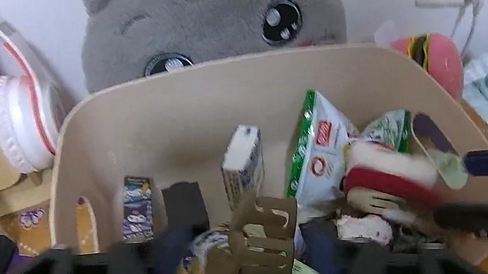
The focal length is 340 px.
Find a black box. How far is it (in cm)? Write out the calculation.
Position in the image: (186, 205)
Edges: (165, 210), (204, 204)
Apparent size = √((204 - 165)² + (210 - 204)²) = 39 px
Real size ≈ 3.1 cm
Depth = focal length · real size / apparent size = 340 · 3.1 / 39 = 27.0 cm
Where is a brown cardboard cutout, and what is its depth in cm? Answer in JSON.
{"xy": [258, 255], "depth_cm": 12.5}
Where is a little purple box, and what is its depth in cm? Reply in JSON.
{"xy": [138, 210], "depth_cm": 25.4}
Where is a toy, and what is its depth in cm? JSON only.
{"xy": [385, 173], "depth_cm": 22.9}
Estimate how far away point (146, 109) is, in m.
0.248
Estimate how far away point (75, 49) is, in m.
0.272
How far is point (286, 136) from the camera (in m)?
0.328
